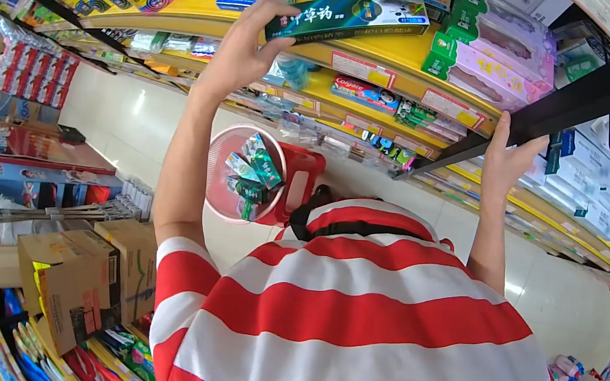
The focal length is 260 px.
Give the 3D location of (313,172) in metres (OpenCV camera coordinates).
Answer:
(0.041, -0.085, 1.226)

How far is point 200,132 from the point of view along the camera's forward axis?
28.5 centimetres

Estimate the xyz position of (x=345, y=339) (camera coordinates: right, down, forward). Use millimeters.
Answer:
(29, 117, 179)

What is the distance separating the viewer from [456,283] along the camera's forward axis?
23.4cm

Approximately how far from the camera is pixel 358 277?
9.93 inches

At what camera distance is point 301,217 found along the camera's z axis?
47.4 cm

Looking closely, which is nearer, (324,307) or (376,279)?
(324,307)

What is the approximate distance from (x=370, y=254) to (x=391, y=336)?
0.126m

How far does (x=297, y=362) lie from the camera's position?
16.1 centimetres

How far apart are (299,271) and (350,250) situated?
7.6 cm

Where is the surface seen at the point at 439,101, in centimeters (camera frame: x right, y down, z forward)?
(18.0, -12.2, 30.6)

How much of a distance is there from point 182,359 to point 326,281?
15.4 centimetres

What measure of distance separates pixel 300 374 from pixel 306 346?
0.082ft

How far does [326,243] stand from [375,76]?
234 mm

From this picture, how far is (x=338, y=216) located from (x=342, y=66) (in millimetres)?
238

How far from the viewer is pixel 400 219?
1.371 ft

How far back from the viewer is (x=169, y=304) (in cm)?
20.3

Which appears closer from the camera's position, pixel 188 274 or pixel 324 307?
pixel 324 307

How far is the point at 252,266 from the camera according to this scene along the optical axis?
28.9 cm

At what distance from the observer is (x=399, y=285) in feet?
0.777
